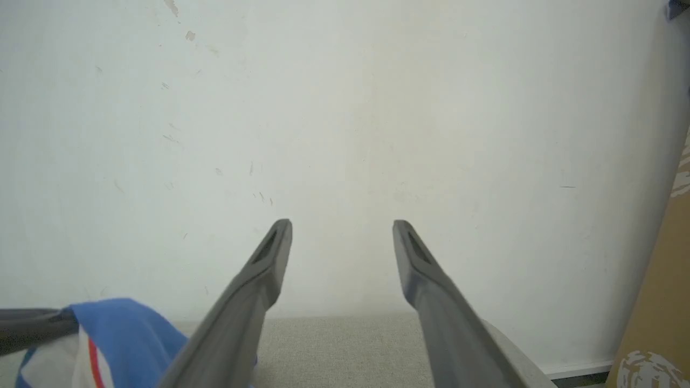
<question>Point (295, 103) or point (538, 309), which one's closer? Tell me briefly.</question>
<answer>Pretty sure it's point (295, 103).</answer>
<question>Depth to point (135, 271), please. Tell me briefly.</question>
<answer>It's 21.6 in away.</answer>
<question>How much distance separates the camera from point (431, 227)? Tell me briefly.</question>
<answer>It's about 21.8 in away.</answer>
<question>What's the 3D distance point (538, 309) to point (295, 103)? Tell me briefly.</question>
<answer>approx 28.1 in</answer>
